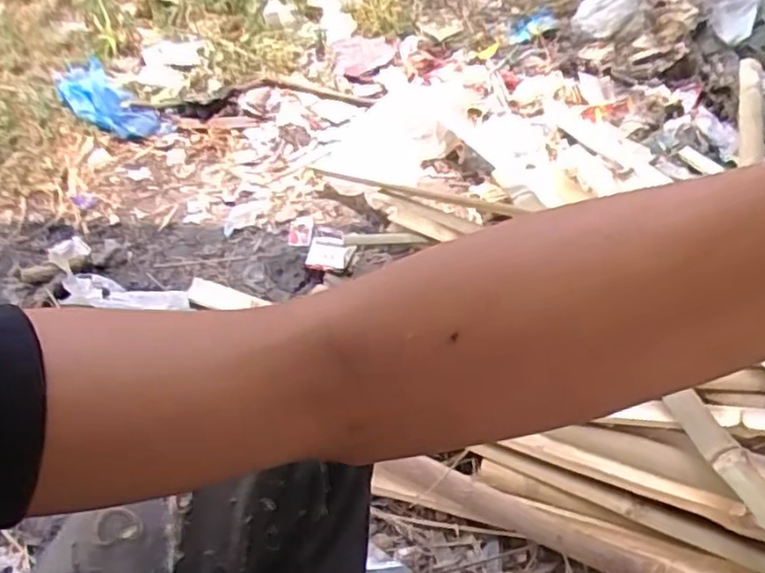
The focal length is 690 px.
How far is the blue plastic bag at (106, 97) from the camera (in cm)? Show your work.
Edges: (69, 70), (144, 137)
True size ≈ 19.7 cm
Size in the image = √((144 − 69)² + (137 − 70)²) = 101 px
Distance from the camera = focal length × true size ÷ size in the image = 690 × 19.7 ÷ 101 = 134.6 cm
